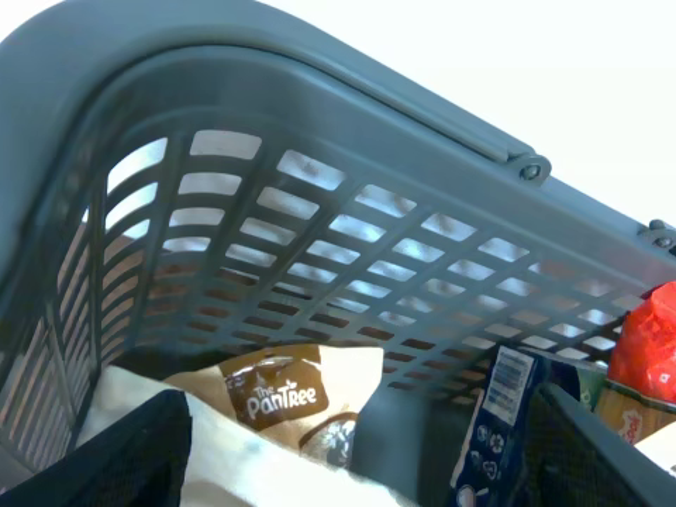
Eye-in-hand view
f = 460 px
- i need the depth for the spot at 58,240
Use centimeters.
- Roughly 10.6 centimeters.
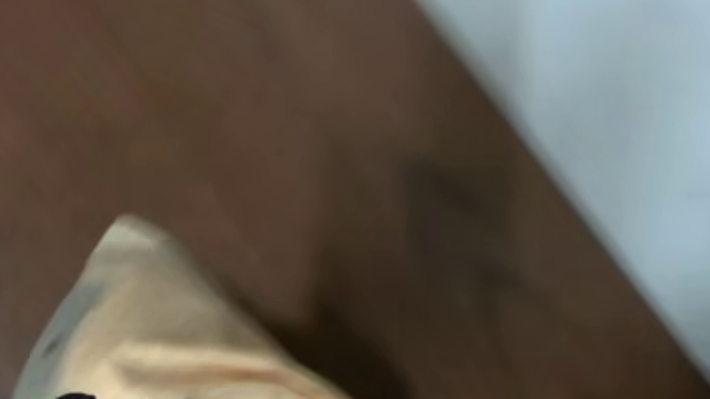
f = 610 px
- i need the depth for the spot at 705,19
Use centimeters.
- Roughly 30.3 centimeters.
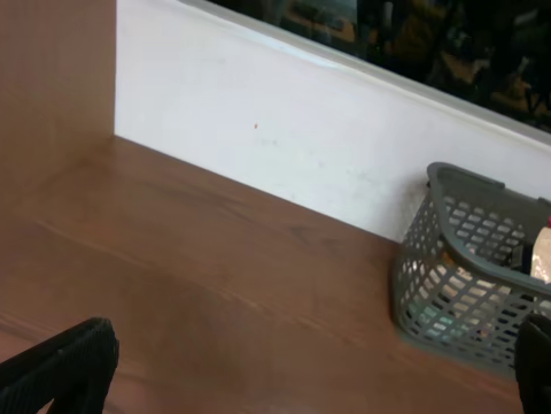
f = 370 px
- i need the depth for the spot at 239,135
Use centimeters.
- Roughly 90.5 centimeters.
